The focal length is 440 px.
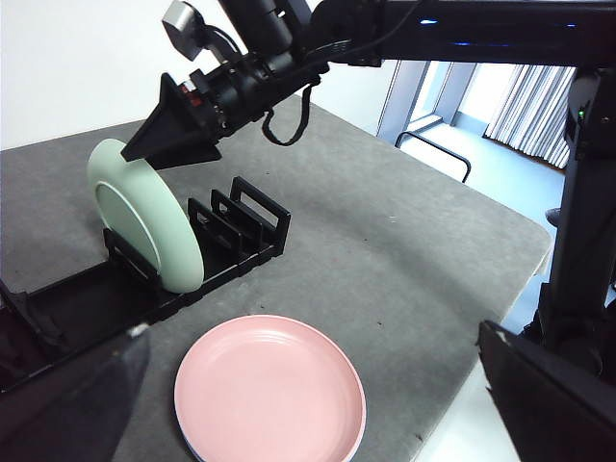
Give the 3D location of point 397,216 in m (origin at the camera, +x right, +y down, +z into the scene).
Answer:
(0.159, -0.031, 0.854)

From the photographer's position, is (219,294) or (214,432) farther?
(219,294)

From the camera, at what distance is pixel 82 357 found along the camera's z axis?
0.337 feet

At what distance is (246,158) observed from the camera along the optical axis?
90.0 centimetres

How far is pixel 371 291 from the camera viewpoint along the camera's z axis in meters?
0.668

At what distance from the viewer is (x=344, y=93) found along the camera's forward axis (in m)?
1.547

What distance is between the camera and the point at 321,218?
790 millimetres

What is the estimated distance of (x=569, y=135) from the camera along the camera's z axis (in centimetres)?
43.4

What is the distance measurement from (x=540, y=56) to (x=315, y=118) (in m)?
0.800

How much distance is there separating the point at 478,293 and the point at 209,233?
1.460ft

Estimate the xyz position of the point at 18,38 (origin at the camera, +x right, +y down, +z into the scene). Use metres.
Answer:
(-0.456, -0.298, 0.670)

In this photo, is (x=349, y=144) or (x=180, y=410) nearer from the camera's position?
(x=180, y=410)

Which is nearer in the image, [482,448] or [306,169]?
[482,448]

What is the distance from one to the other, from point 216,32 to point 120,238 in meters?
0.264

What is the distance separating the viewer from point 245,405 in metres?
0.475

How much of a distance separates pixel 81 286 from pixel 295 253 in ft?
0.990

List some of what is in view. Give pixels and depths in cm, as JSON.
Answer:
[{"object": "pale green plate", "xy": [145, 217], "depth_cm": 43.8}, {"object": "black rack", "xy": [242, 217], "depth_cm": 64.7}, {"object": "pink plate", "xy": [270, 390], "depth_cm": 49.4}]

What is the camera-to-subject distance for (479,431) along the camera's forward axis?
20.71 inches
